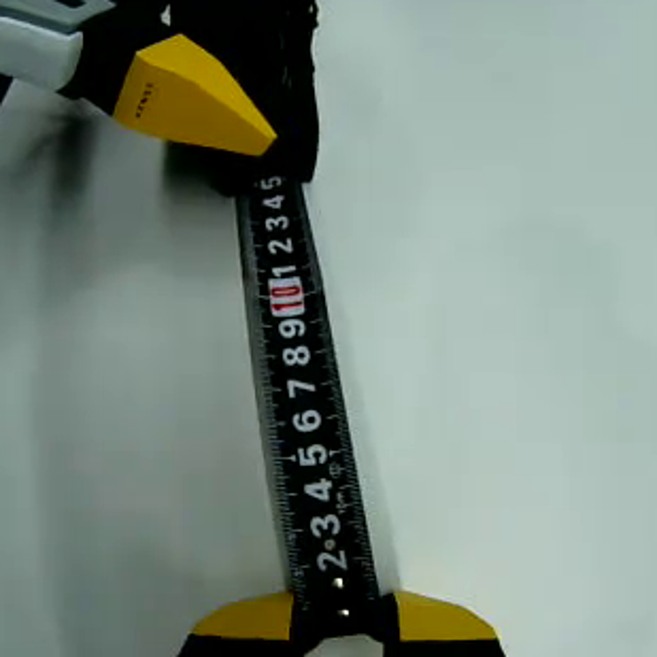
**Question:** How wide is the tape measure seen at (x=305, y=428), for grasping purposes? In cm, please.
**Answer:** Close to 2.3 centimeters.

